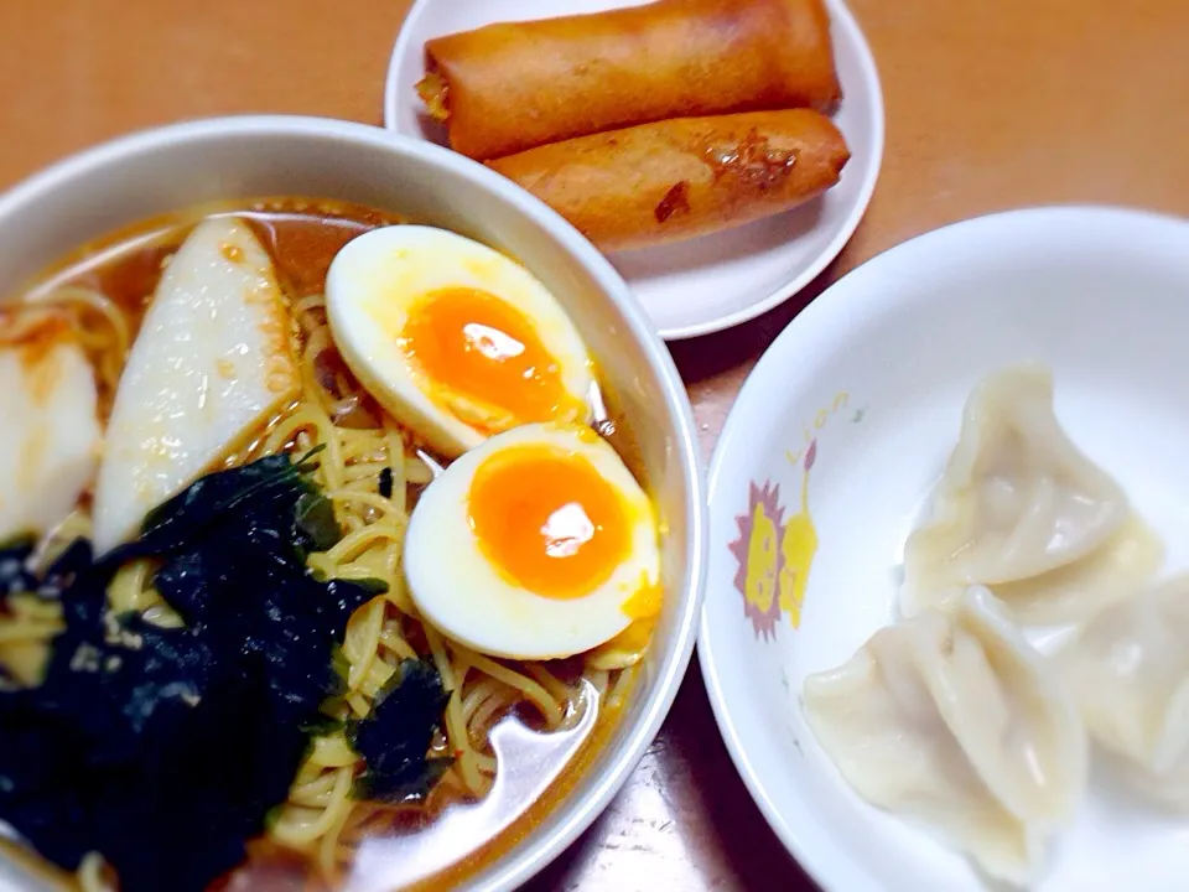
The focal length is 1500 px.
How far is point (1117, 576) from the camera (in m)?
0.34
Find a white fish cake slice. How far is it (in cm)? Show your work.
Pixel: (196, 374)
Opposite edges: (102, 553), (258, 240)
Apparent size = √((258 − 102)² + (553 − 240)²) = 350 px
Real size ≈ 6.7 cm
Distance = focal length × real size / apparent size = 1500 × 6.7 / 350 = 28.7 cm
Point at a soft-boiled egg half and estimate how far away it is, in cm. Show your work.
Pixel: (455, 337)
Opposite edges: (331, 265), (588, 414)
Apparent size = √((588 − 331)² + (414 − 265)²) = 297 px
Real size ≈ 6.0 cm
Distance = focal length × real size / apparent size = 1500 × 6.0 / 297 = 30.3 cm
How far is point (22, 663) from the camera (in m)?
0.26
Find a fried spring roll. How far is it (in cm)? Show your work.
Pixel: (683, 174)
Opposite edges: (489, 166), (849, 154)
Apparent size = √((849 − 489)² + (166 − 154)²) = 360 px
Real size ≈ 8.4 cm
Distance = focal length × real size / apparent size = 1500 × 8.4 / 360 = 35.0 cm
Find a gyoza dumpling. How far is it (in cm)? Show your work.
Pixel: (1024, 513)
Opposite edges: (970, 397), (1076, 615)
Apparent size = √((1076 − 970)² + (615 − 397)²) = 242 px
Real size ≈ 5.5 cm
Distance = focal length × real size / apparent size = 1500 × 5.5 / 242 = 34.1 cm
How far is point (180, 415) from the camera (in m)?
0.29
